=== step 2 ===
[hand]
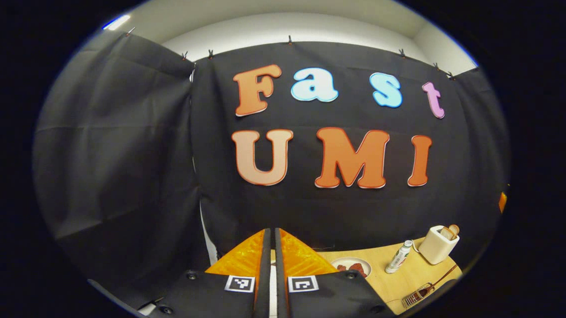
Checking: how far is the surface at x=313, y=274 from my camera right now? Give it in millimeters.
64
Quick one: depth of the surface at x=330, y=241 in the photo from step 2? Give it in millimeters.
712
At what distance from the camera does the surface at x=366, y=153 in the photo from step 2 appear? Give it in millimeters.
665
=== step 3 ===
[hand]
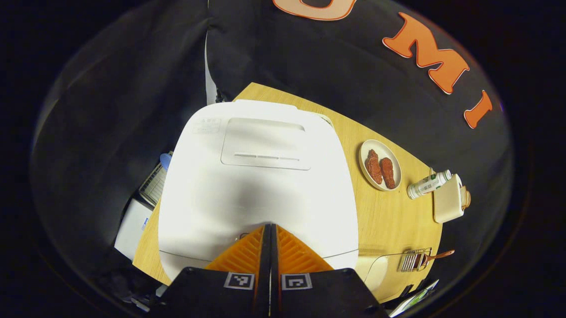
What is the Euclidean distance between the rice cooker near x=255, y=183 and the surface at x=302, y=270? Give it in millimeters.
99
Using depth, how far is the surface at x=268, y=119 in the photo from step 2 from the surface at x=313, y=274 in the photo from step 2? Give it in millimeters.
778
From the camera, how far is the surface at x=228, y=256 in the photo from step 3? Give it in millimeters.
74
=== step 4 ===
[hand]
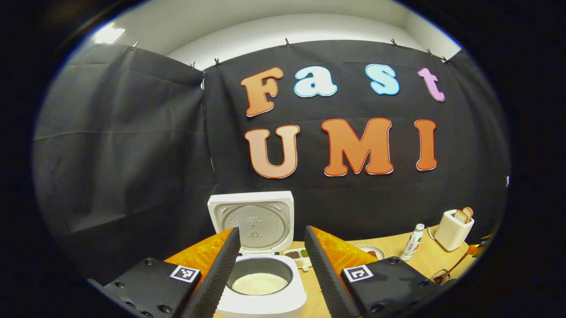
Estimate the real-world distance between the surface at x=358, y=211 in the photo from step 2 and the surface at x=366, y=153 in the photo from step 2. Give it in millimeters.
312
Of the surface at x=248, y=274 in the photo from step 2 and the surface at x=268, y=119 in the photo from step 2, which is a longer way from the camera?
surface at x=268, y=119 in the photo from step 2
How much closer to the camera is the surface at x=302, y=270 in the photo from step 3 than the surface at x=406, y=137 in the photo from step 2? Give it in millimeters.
550
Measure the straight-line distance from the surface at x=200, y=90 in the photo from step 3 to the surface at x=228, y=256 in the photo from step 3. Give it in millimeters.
1017
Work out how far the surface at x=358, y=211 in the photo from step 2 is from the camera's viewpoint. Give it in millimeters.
676
